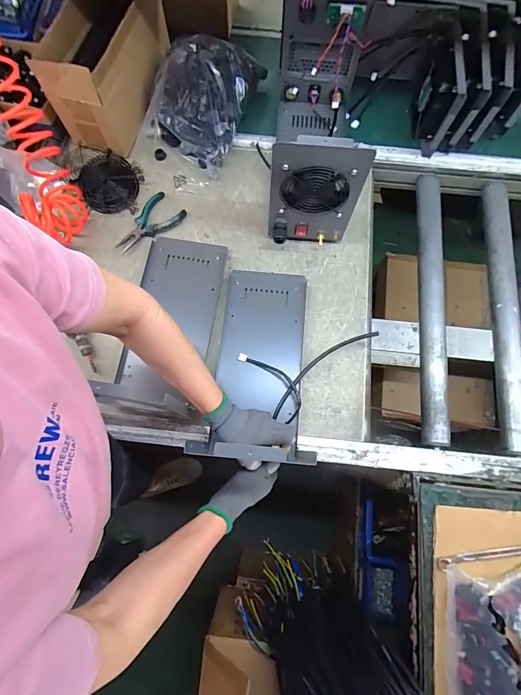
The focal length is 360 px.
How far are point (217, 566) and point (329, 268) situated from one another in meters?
1.02

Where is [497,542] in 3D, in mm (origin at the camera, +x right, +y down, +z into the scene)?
(387, 317, 582)

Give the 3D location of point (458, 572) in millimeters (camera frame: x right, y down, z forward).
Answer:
(301, 343, 544)

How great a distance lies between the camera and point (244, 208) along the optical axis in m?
0.78

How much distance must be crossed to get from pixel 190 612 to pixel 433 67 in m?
1.54

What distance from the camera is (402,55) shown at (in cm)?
79.9

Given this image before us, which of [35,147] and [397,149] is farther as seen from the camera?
[397,149]

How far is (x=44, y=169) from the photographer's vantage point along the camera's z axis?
780 mm

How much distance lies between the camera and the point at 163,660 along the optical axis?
1022 millimetres

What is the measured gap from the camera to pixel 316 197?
0.62 metres

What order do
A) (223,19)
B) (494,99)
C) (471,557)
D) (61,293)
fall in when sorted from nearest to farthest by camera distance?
(61,293) < (471,557) < (494,99) < (223,19)

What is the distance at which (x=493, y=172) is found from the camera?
2.654 ft

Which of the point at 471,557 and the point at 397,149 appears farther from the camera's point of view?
the point at 397,149

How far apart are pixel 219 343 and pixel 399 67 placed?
76.1 cm

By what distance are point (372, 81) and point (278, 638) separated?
4.103 feet

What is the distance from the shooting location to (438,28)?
743 mm

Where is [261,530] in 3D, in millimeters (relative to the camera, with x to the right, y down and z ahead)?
(3, 654, 1275)

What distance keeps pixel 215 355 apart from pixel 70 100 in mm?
586

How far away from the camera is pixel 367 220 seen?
2.480ft

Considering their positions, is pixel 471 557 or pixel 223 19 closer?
pixel 471 557

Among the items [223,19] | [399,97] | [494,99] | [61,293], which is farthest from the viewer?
[223,19]

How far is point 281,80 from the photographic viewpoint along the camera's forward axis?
0.84 m

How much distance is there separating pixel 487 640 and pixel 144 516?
1074 millimetres
